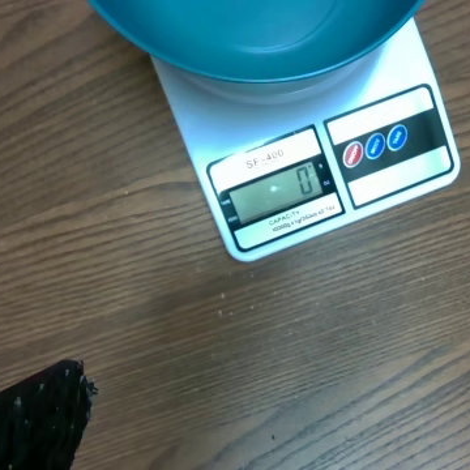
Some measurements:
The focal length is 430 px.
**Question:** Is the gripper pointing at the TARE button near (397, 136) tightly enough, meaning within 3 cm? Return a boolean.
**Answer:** False

